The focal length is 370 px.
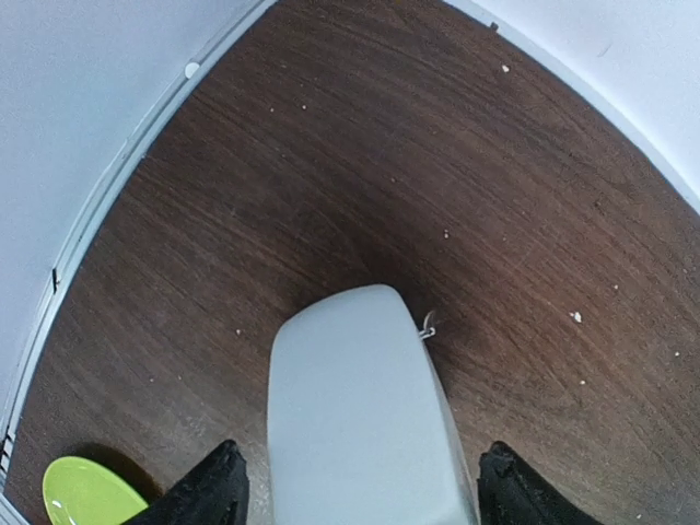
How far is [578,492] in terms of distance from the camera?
9.89 inches

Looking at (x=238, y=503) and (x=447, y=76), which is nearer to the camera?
(x=238, y=503)

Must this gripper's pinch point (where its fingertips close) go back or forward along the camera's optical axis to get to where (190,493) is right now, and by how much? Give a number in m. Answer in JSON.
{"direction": "back", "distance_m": 0.030}

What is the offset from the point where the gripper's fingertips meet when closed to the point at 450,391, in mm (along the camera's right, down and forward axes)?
(65, 32, 160)

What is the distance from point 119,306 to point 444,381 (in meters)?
0.258

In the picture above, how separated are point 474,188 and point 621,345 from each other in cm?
18.7

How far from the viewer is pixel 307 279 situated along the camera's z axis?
0.835 feet

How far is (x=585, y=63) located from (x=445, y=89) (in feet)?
0.474

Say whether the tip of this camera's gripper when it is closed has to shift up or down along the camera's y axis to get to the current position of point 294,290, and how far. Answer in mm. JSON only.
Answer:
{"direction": "up", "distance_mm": 41}

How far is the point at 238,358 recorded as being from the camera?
0.251 metres

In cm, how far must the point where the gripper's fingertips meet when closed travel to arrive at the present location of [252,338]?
17.7

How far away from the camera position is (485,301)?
0.257 m

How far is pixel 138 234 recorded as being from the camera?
253mm

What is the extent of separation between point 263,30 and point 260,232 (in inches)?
7.14

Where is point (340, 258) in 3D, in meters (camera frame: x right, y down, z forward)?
(-0.013, -0.010, 0.256)

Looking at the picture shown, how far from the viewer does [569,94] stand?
0.873 ft

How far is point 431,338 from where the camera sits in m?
0.255

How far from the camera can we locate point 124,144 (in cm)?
26.8

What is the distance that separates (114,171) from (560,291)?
0.381 meters

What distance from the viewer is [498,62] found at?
0.266 meters

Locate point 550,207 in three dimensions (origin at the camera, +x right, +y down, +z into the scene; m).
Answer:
(0.151, -0.052, 0.261)

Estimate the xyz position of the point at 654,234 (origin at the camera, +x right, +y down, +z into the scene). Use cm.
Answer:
(27.1, -3.6, 26.2)

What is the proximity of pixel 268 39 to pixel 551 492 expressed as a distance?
338 millimetres

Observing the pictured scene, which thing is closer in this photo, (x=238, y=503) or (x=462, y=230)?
(x=238, y=503)

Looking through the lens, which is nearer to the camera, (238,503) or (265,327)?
(238,503)
